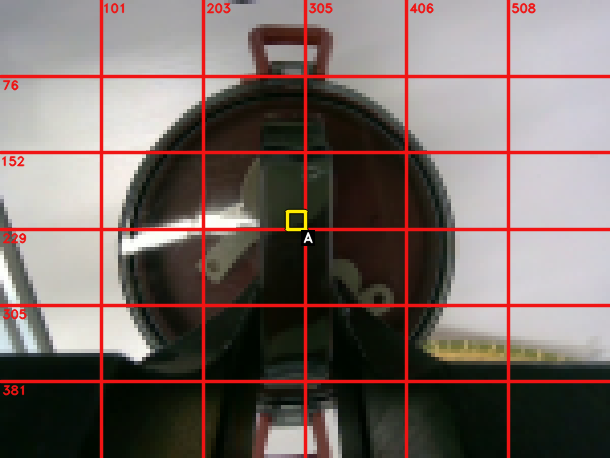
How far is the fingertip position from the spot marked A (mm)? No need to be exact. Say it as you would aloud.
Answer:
Forty-four millimetres
